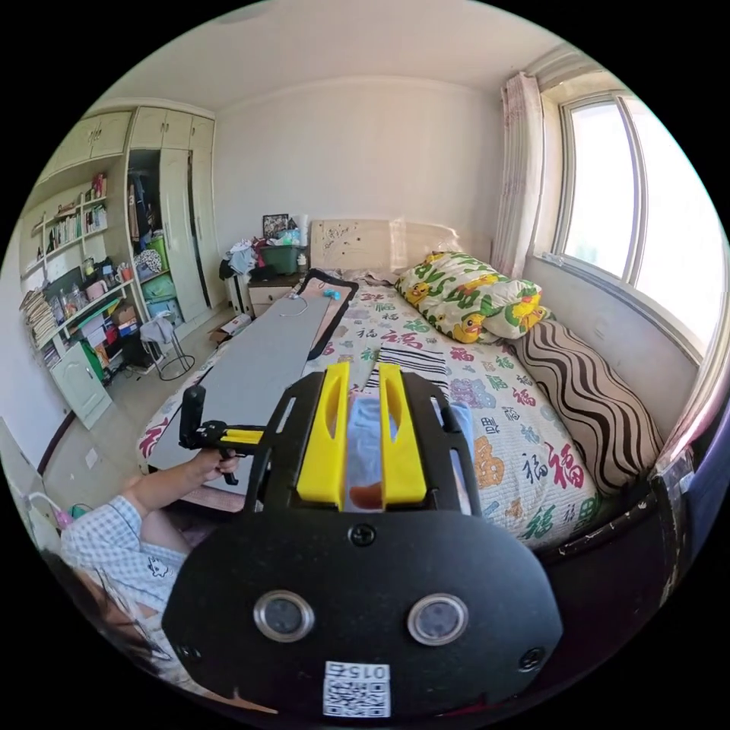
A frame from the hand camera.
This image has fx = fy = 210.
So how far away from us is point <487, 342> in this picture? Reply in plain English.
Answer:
The camera is 1.20 m from point <487, 342>.
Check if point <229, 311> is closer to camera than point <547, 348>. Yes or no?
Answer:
No.
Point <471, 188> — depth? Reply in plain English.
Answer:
1.77 m from the camera.
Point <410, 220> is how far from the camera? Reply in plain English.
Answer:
Around 2.09 m.
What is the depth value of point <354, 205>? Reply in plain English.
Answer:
I'd say 2.06 m.
